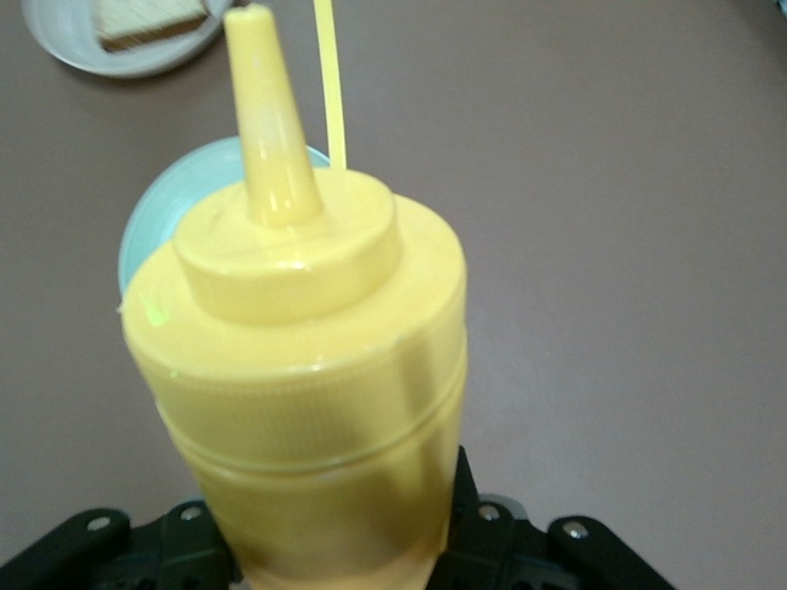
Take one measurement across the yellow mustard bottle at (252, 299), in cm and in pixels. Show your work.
Actual span ≈ 5.4 cm
Edge pixels: (123, 299), (465, 299)
Span in pixels = 465 − 123 = 342 px
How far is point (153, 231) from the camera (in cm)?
39.1
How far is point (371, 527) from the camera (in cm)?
8.7
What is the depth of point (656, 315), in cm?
35.8
